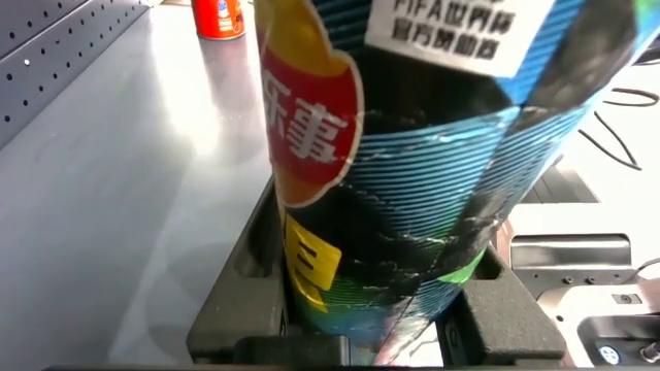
The distance between the lens and point column 78, row 137 is 30.6 centimeters.
The vector from point column 118, row 341 to point column 78, row 137 has a length of 21.2 centimeters.
Point column 78, row 282 sits 20.7 centimeters from the camera.
The range from the camera to point column 240, row 104 is 34.6 centimeters.
Relative to the camera, point column 118, row 341 sits at a depth of 18.4 centimeters.
Comparing point column 35, row 34 and point column 168, row 228, the more distant object is point column 35, row 34.
